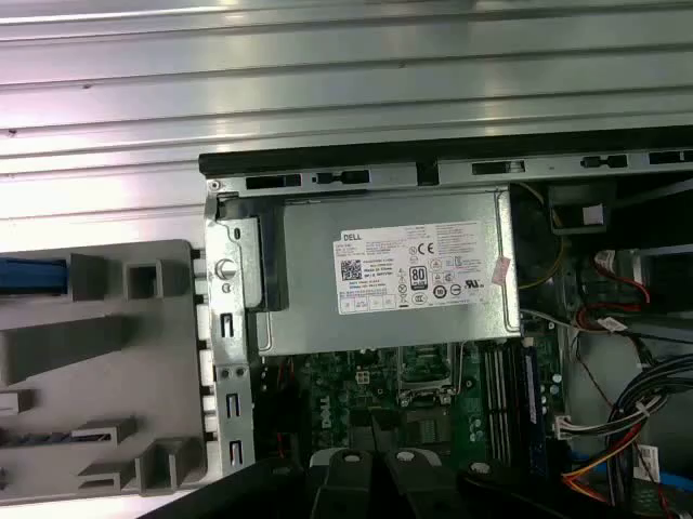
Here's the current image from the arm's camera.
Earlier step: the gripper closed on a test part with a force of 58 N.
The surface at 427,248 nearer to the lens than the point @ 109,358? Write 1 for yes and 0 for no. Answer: 1
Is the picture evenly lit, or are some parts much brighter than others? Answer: Uneven, with bright and dark areas
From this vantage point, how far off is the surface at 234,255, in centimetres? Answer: Around 20.6cm.
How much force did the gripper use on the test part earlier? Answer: It used a force of 58 N.
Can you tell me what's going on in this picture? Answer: A camera looks down into an opened Dell computer with a metal power supply, a green circuit board and bundled cables, beside a grey holder on a ridged metal surface, with dark gripper jaws at the bottom edge.
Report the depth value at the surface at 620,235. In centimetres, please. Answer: 30.0cm or so.
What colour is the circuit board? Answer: The circuit board is green.
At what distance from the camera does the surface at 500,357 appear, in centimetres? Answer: The camera is 35.4cm from the surface at 500,357.
